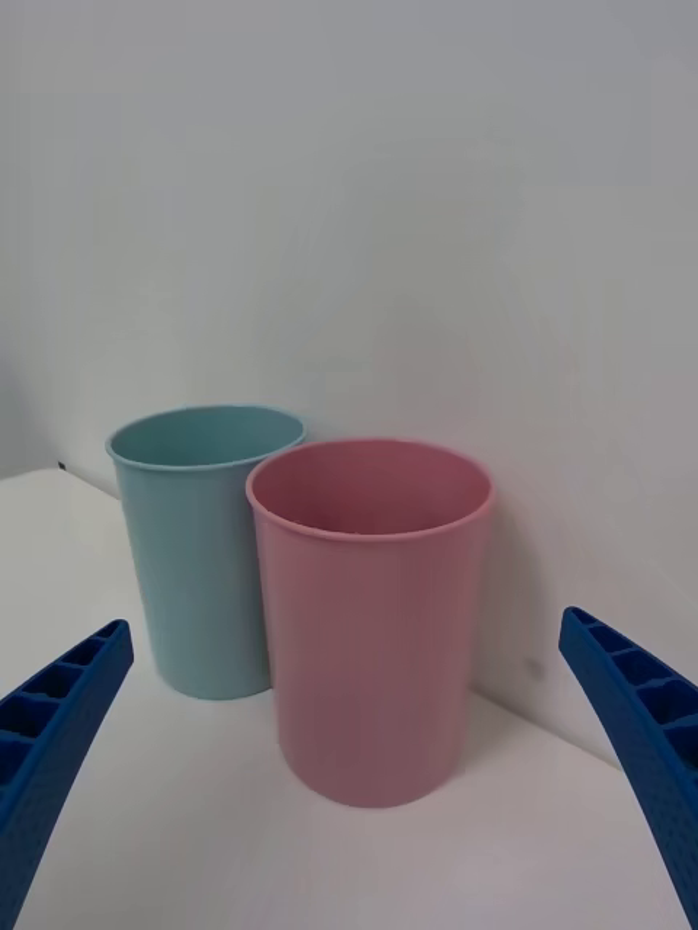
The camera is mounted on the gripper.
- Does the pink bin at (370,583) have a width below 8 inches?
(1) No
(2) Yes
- 2
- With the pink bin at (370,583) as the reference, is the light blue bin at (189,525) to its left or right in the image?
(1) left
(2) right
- 1
